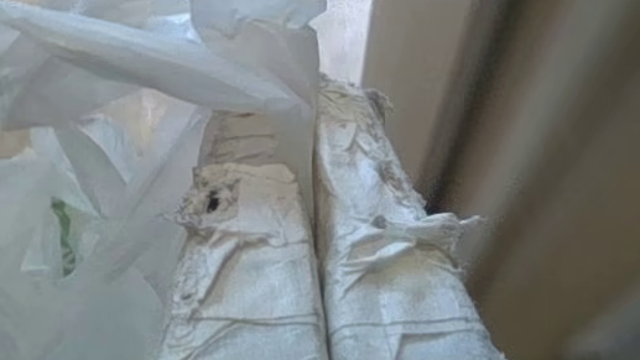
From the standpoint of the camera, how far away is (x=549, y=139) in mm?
302

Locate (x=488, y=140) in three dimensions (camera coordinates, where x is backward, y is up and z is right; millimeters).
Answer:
(-366, 18, 73)

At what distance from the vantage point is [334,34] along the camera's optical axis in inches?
36.20

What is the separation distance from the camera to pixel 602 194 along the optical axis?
1.028ft

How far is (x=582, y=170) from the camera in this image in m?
0.304

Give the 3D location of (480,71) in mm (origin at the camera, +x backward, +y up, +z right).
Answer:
(-367, 49, 71)

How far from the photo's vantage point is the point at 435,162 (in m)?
0.446

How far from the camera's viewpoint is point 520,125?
324mm

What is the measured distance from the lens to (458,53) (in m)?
0.362

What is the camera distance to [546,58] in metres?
0.288

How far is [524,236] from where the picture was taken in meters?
0.366
